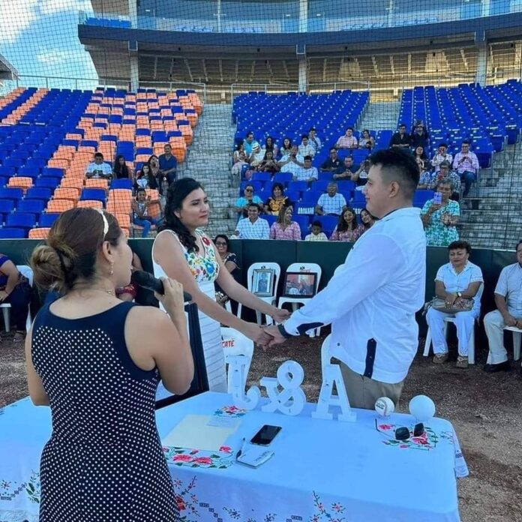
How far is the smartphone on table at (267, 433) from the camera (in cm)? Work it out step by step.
Opposite edges: (250, 441), (281, 427)
Actual size parallel to the image plane ~ 11.1 cm
Size in the image = sqrt((281 - 250)**2 + (441 - 427)**2) = 34 px
Focal length ~ 510 px
Distance from the camera = focal length * actual size / size in the image = 510 * 11.1 / 34 = 166.5 cm
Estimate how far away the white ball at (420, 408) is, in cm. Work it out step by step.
Opposite edges: (408, 408), (435, 408)
Actual size parallel to the image plane ~ 9.5 cm
Size in the image = 435 - 408 = 27 px
Distance from the camera = focal length * actual size / size in the image = 510 * 9.5 / 27 = 179.4 cm
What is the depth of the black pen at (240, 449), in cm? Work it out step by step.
Opposite edges: (245, 438), (236, 460)
Actual size parallel to the image plane ~ 7.3 cm
Size in the image = sqrt((245 - 236)**2 + (460 - 438)**2) = 24 px
Distance from the camera = focal length * actual size / size in the image = 510 * 7.3 / 24 = 155.1 cm
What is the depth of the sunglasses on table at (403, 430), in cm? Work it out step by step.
Opposite edges: (375, 427), (424, 433)
Actual size parallel to the image plane ~ 16.3 cm
Size in the image = sqrt((424 - 375)**2 + (433 - 427)**2) = 49 px
Distance from the camera = focal length * actual size / size in the image = 510 * 16.3 / 49 = 169.7 cm
